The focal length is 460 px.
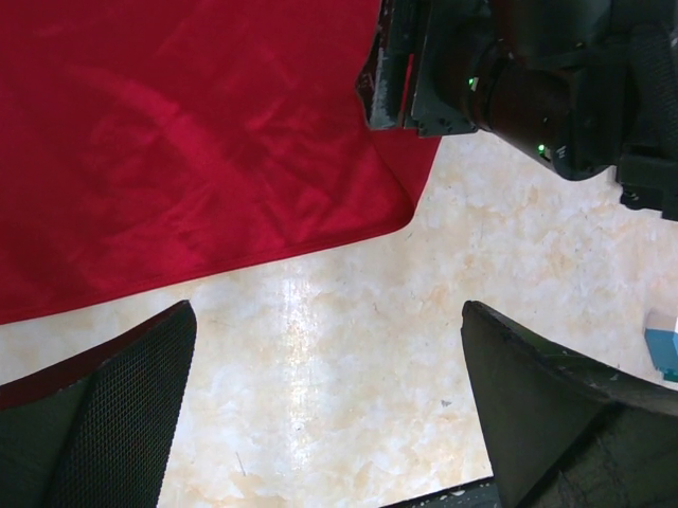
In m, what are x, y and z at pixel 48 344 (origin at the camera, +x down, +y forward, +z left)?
(0.056, 0.274, 0.179)

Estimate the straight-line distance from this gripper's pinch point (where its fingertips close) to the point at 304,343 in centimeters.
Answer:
21.3

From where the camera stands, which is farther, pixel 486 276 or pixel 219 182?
pixel 486 276

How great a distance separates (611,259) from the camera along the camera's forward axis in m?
0.539

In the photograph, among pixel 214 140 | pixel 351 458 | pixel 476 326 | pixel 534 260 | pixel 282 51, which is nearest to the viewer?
pixel 476 326

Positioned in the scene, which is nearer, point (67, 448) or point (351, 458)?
point (67, 448)

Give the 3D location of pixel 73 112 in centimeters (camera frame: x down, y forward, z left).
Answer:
(-8.9, 28.1, 16.7)

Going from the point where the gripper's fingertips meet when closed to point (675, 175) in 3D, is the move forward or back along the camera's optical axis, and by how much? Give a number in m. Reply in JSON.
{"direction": "forward", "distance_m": 0.021}

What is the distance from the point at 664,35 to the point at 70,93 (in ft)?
1.009

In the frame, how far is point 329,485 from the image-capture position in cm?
36.2

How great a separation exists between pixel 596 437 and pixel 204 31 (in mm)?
340

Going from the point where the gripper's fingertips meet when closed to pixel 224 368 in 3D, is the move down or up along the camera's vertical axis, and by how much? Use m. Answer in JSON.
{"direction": "down", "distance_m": 0.063}

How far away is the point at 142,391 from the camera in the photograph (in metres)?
0.105

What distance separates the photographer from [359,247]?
37.9 centimetres

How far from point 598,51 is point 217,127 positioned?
0.782 ft

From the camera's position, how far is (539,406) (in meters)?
0.094

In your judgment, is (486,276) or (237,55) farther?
(486,276)

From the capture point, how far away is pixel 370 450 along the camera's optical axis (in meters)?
0.381

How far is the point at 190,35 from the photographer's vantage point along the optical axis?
1.039ft

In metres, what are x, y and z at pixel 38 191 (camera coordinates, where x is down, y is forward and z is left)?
(-0.038, 0.272, 0.183)

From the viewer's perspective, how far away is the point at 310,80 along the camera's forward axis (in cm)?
36.1

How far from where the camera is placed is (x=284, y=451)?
1.133 ft

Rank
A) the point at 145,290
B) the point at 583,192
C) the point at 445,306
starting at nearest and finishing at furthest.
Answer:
the point at 145,290 → the point at 445,306 → the point at 583,192

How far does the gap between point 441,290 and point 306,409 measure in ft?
0.526

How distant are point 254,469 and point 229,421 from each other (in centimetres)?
4.2

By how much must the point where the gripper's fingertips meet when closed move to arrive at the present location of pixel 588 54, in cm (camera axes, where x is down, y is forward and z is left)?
(-9.7, 3.0, -10.1)

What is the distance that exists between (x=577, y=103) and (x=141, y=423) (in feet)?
0.651
